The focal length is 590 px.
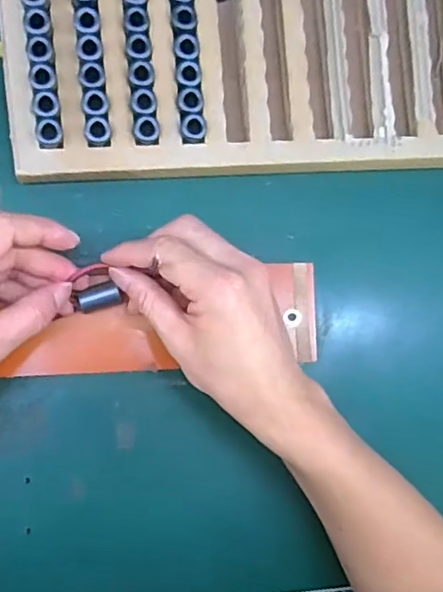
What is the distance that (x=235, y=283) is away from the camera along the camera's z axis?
0.323 meters

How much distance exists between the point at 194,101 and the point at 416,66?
16.6 cm

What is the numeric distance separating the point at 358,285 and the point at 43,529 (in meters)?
0.288

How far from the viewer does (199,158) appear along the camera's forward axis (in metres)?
0.410

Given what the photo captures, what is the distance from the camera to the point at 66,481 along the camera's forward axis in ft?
1.304

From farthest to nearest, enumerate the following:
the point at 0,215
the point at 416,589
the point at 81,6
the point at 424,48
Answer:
the point at 424,48, the point at 81,6, the point at 416,589, the point at 0,215

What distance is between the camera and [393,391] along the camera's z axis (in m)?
0.445

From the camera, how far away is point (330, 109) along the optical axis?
441mm

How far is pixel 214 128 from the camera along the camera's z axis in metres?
0.409

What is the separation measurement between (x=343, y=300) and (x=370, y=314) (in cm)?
2.4

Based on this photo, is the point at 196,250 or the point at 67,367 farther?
the point at 67,367

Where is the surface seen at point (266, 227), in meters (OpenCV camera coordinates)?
(0.032, -0.048, 0.434)

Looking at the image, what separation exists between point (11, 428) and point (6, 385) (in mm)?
30

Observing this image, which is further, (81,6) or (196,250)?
(81,6)

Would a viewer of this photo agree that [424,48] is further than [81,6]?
Yes

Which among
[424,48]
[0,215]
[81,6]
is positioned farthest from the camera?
[424,48]

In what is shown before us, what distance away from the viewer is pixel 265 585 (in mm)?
405

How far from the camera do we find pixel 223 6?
43.1 centimetres

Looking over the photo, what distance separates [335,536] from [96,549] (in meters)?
0.166

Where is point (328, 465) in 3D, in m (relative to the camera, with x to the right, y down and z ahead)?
(0.065, 0.103, 0.351)

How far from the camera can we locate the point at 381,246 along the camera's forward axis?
1.469 feet

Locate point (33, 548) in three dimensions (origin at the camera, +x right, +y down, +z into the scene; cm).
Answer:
(-13.1, 17.5, 38.7)

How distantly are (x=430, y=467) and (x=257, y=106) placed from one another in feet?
0.965
